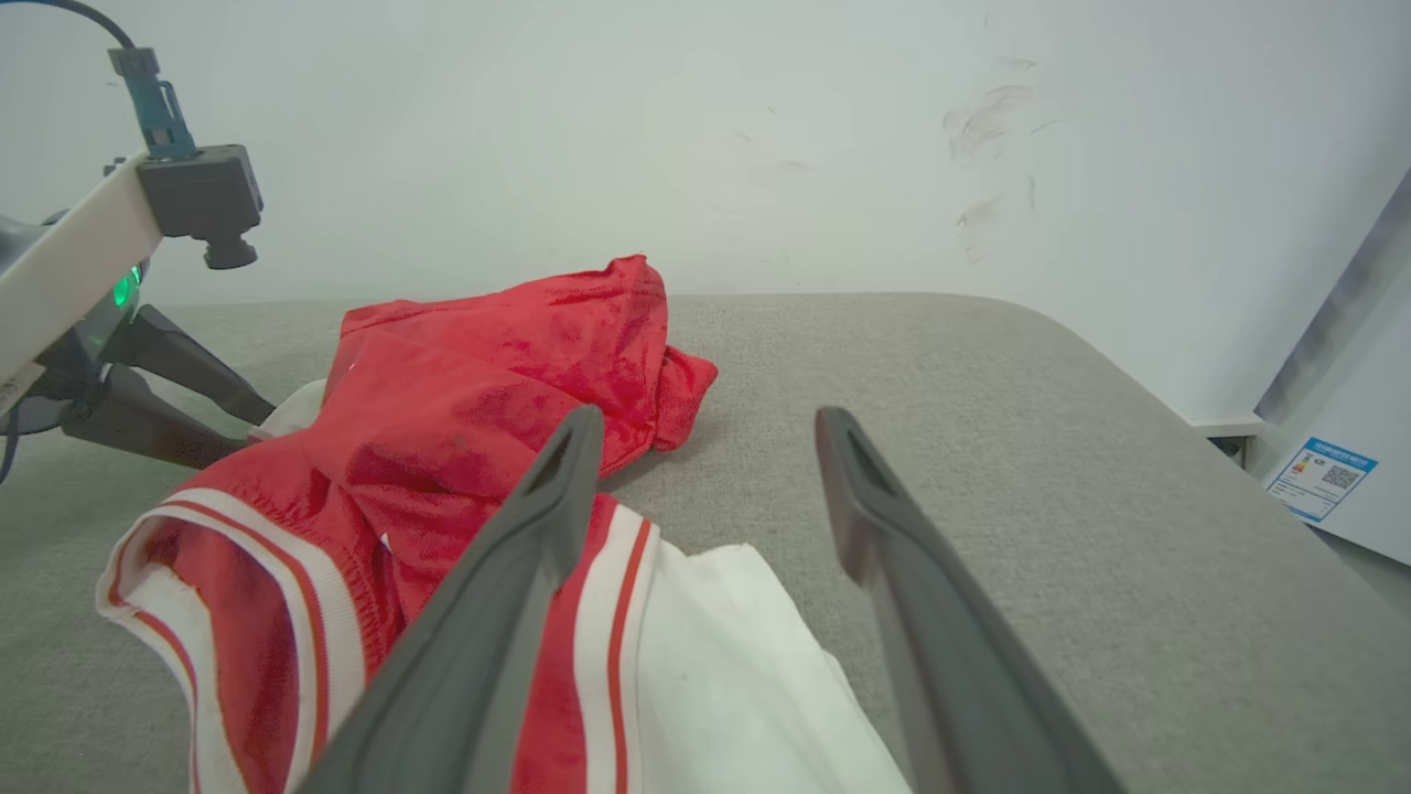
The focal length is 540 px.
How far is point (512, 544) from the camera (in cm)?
7.8
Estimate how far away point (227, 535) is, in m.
0.176
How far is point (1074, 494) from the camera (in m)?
0.252
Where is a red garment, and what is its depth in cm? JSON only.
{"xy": [271, 577], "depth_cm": 17.2}
